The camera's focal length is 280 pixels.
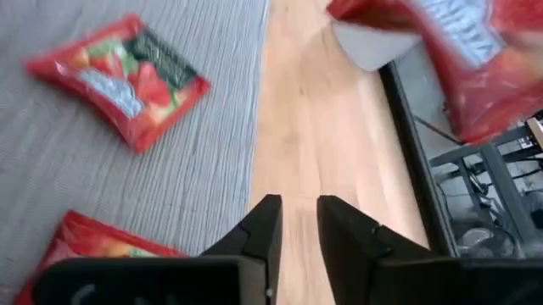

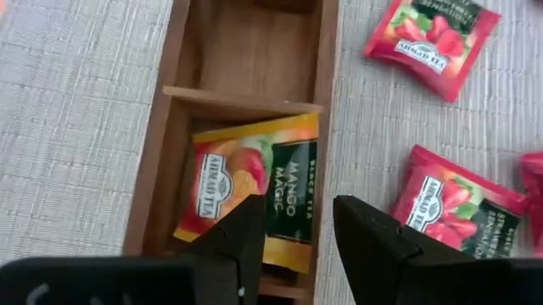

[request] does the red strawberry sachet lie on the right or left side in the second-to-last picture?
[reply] Left
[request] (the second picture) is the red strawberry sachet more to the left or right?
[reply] Right
